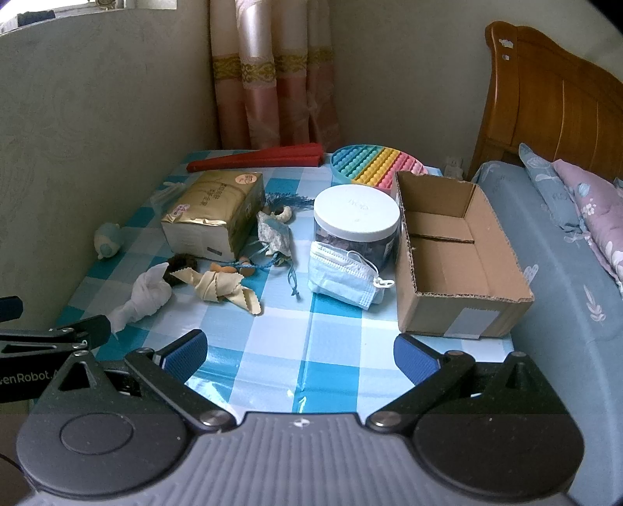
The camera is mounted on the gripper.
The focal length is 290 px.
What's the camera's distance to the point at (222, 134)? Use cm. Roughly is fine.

It's roughly 71 cm from the lens.

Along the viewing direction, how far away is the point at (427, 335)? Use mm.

Roughly 268 mm from the viewpoint.

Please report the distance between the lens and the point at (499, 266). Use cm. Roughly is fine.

Roughly 29 cm.

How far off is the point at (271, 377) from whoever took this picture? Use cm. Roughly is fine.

Looks like 24 cm.

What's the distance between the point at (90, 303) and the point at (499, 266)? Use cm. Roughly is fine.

The distance is about 51 cm.

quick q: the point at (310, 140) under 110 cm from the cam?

Yep

